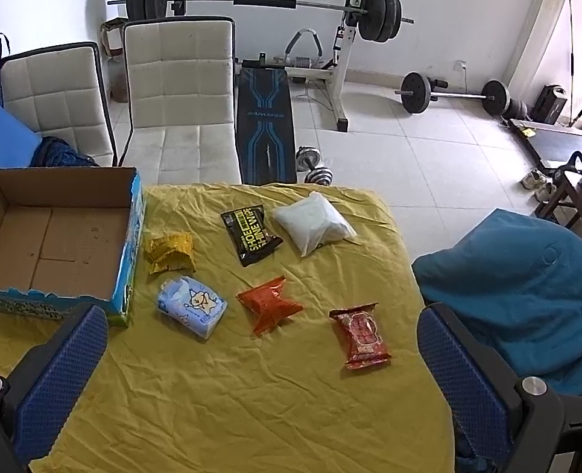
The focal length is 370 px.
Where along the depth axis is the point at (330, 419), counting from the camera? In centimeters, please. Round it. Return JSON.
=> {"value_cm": 48}
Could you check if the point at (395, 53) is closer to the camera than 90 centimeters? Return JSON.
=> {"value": false}
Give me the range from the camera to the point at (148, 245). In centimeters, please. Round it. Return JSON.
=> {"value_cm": 60}
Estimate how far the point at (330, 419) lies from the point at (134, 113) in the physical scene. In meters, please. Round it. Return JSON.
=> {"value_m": 1.16}
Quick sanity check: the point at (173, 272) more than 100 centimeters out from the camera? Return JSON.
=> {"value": false}
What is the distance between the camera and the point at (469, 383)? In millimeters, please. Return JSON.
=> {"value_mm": 88}
